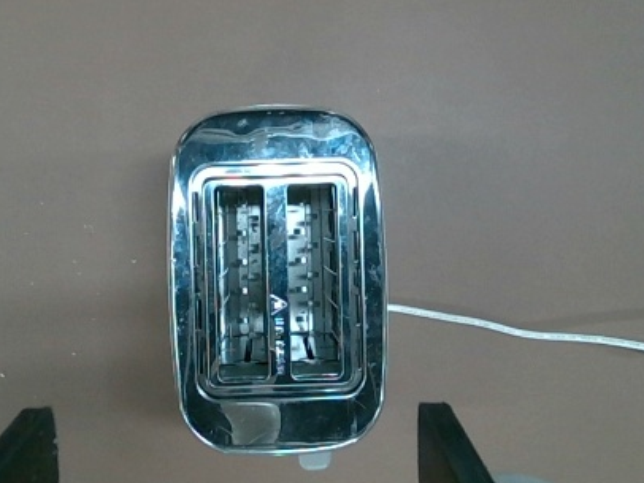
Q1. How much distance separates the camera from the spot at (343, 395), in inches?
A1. Looks like 17.6in.

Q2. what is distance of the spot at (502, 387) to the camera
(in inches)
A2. Around 25.4in.

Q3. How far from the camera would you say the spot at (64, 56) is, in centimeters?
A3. The depth is 59.0cm.

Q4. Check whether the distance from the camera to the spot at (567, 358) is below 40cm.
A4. no

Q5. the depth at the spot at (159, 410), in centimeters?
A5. 61.6cm, roughly.

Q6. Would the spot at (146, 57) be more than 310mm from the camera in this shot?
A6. yes

